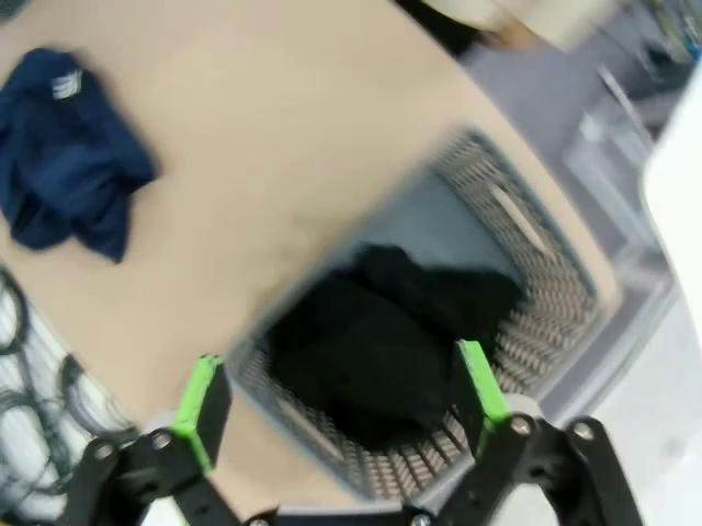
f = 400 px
How much distance separates the camera from the point at (596, 179)? 1.346 metres
Identify whichever of the point at (324, 376) and the point at (411, 249) lies farther from the camera. the point at (411, 249)
Is the point at (364, 230) more remote from the camera than the point at (570, 273)? True or false? true
How far into the scene is the point at (422, 471), counting from the camera? 0.355 metres
Based on this photo, what's the distance between the point at (364, 230) and the point at (411, 249)? 0.057 metres
What's the length of the vector from the point at (376, 175) to the point at (324, 376)? 0.223 metres
How distant is the point at (422, 471) from the point at (596, 179)? 1.450 metres
